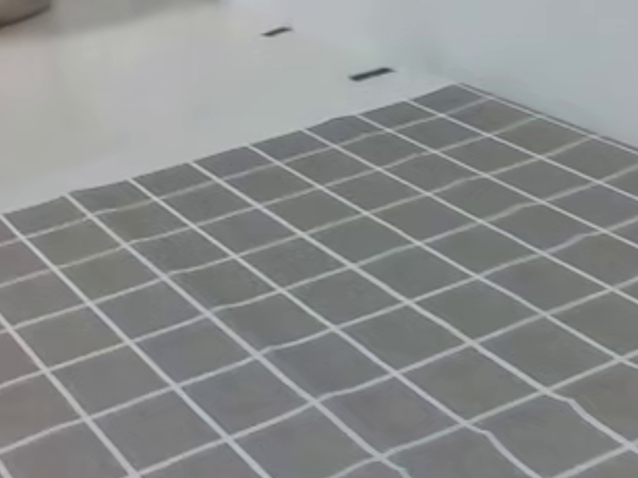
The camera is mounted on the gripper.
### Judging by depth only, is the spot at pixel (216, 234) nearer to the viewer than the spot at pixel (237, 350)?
Nope.

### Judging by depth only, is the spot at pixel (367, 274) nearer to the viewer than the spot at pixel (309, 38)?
Yep.

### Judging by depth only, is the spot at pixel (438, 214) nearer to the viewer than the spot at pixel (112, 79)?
Yep.

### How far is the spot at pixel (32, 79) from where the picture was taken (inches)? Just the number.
37.7

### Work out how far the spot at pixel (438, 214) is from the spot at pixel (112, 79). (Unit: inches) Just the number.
14.5

